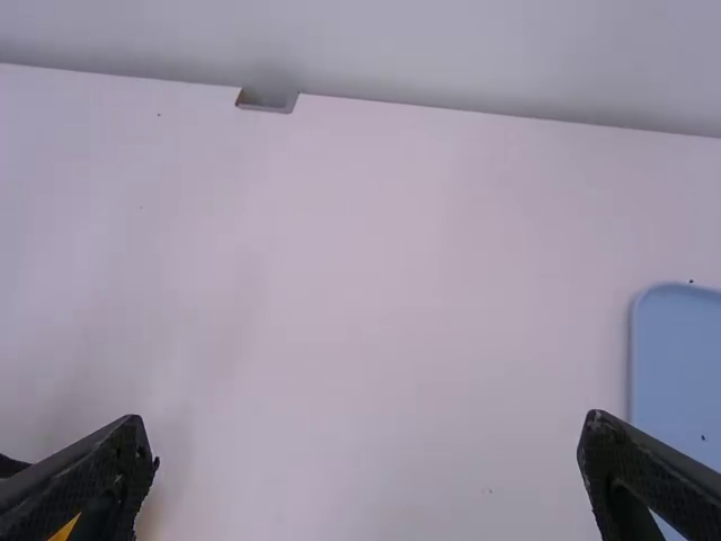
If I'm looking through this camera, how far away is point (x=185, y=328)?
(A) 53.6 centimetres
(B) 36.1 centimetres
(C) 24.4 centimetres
(B)
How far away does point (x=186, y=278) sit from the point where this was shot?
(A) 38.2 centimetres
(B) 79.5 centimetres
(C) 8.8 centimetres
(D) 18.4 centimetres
(A)
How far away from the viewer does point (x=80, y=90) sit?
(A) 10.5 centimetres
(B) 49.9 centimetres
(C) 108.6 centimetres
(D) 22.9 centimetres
(B)
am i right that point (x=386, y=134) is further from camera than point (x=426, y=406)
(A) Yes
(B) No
(A)
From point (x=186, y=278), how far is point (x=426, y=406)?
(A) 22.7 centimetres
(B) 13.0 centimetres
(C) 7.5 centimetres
(A)
